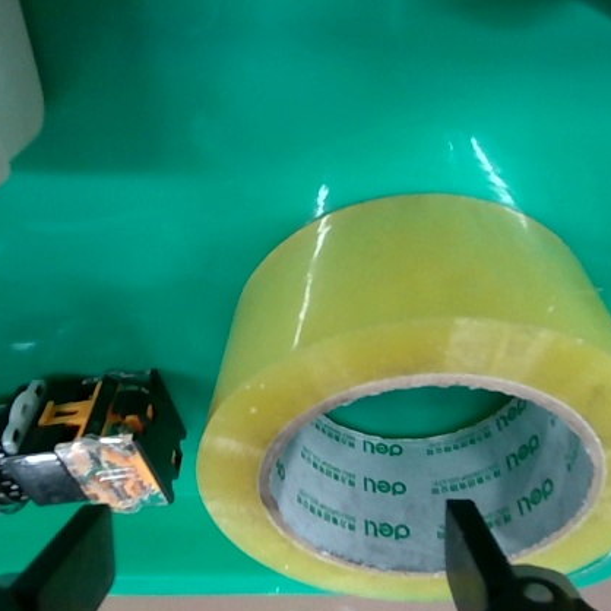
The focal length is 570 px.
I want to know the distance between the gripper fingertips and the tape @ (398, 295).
Roughly 86 mm
